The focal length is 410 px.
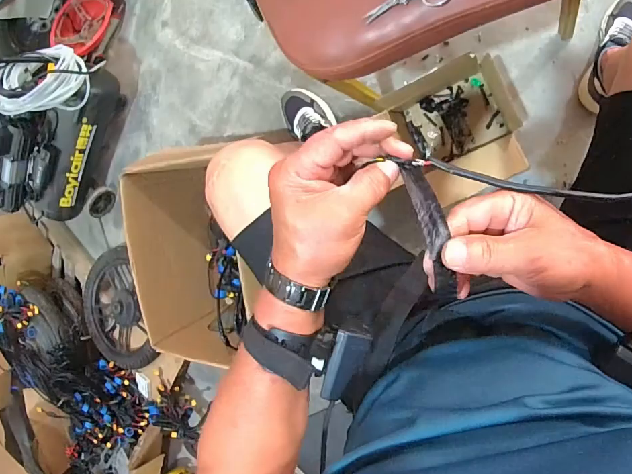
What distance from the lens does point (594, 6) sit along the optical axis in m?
0.597

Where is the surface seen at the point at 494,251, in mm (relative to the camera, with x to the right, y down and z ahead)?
(111, 9, 242)

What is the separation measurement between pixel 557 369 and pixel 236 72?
3.207 ft

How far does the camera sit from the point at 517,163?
2.102 ft

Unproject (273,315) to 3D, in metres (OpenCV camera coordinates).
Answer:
(-0.033, 0.058, 0.306)

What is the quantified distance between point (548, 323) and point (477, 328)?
63 millimetres

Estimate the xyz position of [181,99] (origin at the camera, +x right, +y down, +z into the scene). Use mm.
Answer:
(-403, -384, 1099)

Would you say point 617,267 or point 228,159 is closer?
point 617,267

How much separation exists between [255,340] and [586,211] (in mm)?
343

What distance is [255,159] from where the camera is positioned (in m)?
0.455

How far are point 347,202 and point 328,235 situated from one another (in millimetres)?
25

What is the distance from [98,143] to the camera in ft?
3.788

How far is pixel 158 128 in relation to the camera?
1.150 meters

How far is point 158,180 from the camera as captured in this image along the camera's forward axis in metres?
0.937

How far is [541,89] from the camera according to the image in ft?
2.269

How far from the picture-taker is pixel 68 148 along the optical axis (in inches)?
41.08

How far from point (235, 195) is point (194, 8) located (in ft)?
2.858

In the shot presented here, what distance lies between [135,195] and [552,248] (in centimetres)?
86.1

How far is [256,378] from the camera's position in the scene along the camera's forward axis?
1.026ft
